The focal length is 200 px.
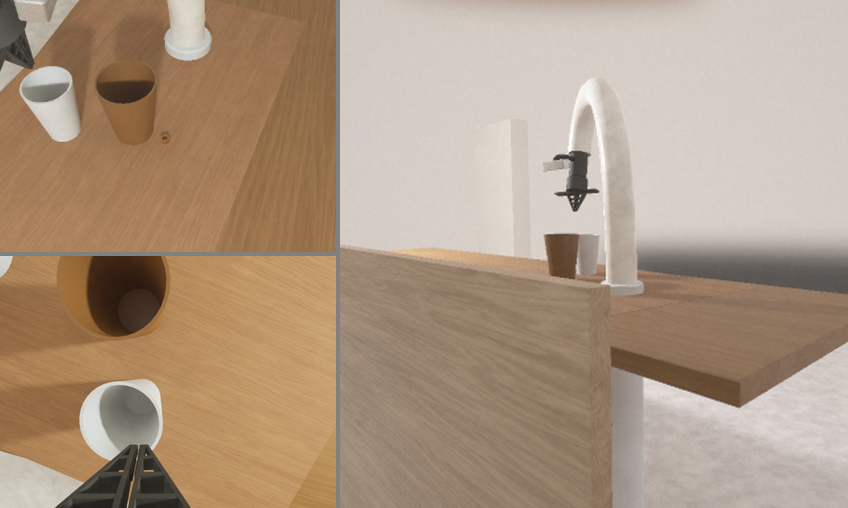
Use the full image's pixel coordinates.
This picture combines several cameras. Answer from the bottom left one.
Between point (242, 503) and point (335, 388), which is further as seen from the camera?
point (242, 503)

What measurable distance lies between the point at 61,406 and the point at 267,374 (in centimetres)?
28.9

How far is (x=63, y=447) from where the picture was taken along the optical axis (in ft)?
0.97

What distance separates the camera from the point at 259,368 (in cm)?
26.7

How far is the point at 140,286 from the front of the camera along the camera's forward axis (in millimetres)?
248

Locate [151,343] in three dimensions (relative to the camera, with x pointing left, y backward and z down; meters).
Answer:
(0.022, -0.269, -0.052)

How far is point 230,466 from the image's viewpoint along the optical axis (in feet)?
0.95

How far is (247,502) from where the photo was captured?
29.5 cm

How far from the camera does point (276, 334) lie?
25.9cm

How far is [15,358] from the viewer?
0.920ft

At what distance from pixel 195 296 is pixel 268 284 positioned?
0.298 feet

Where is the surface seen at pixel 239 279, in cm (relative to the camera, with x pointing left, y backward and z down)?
(-9.0, -25.2, -12.9)

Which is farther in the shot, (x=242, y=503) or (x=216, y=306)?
(x=242, y=503)

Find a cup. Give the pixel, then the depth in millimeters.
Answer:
(122, 416), 250 millimeters

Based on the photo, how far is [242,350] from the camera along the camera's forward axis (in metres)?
0.26

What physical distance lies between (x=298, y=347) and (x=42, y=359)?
34.3cm

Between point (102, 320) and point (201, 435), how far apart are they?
19.5cm
